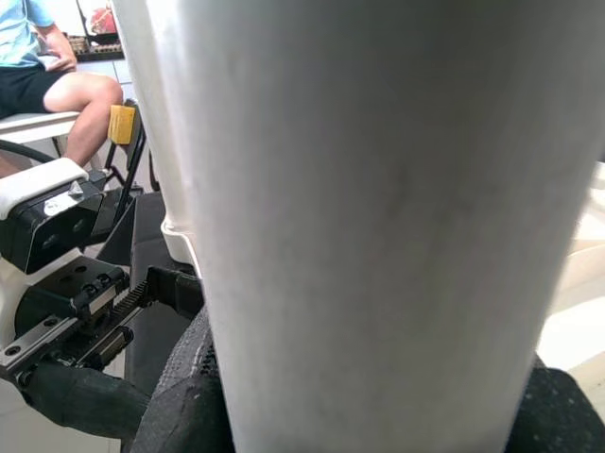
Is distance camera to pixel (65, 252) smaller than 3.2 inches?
No.
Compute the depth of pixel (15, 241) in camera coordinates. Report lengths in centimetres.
17.2 centimetres.
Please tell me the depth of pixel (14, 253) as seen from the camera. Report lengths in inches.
6.9 inches.
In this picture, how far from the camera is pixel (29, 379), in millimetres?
167 millimetres.
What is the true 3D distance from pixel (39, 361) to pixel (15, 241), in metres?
0.055 metres.
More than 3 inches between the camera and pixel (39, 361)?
Yes.
